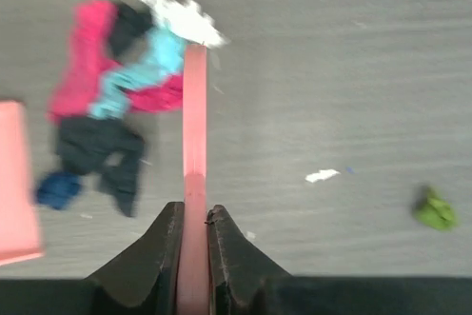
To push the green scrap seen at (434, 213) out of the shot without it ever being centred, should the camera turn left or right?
left
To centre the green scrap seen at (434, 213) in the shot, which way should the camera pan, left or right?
right
